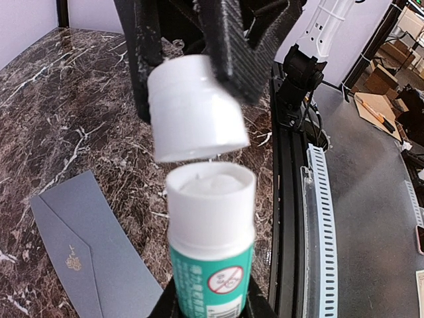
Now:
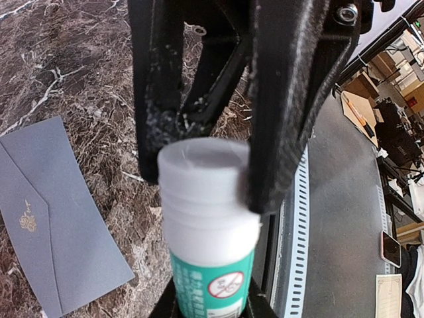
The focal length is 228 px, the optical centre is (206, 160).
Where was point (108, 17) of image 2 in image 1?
[119, 72]
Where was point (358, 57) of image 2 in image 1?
[362, 56]
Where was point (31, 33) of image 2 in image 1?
[52, 97]
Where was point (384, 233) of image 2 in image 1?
[419, 227]
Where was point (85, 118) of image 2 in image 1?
[112, 169]
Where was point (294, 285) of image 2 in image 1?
[326, 295]
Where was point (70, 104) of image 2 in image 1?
[98, 158]
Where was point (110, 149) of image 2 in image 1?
[138, 193]
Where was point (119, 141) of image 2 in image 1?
[145, 185]
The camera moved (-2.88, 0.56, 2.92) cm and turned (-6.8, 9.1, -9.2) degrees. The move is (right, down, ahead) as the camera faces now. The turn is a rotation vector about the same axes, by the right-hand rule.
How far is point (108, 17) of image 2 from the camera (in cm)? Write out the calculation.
Match in image 1: (119, 72)
Lens distortion: too large to triangulate
Depth: about 37.2 cm
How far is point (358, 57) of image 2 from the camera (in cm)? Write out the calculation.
Match in image 1: (362, 56)
Lens distortion: too large to triangulate
Depth: about 55.6 cm
